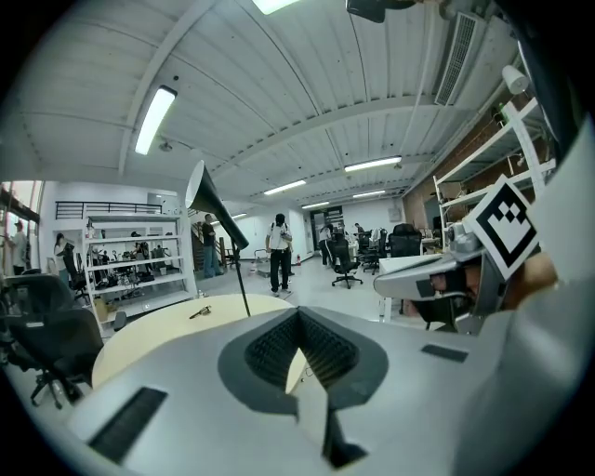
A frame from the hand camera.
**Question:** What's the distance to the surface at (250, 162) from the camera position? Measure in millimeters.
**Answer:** It's 2693mm away.

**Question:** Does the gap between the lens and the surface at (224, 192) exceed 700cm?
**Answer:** no

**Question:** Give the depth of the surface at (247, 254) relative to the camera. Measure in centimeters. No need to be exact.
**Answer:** Estimated at 625cm.

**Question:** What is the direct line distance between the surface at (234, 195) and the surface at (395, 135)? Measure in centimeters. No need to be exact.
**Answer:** Just about 464cm.

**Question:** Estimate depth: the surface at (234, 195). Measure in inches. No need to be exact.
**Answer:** About 173in from the camera.

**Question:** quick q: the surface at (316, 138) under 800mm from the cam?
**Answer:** no

